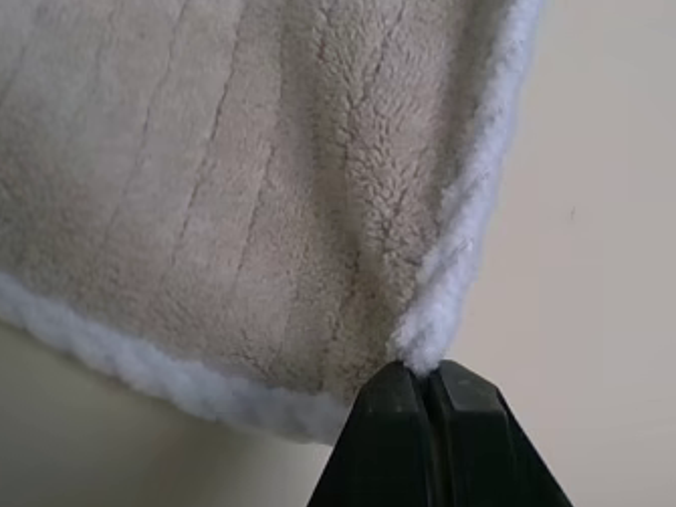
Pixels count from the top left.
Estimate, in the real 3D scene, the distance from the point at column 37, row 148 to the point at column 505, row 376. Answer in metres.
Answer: 0.115 m
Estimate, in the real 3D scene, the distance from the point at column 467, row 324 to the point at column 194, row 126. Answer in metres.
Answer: 0.079 m
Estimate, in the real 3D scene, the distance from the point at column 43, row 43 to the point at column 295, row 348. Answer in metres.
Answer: 0.072 m
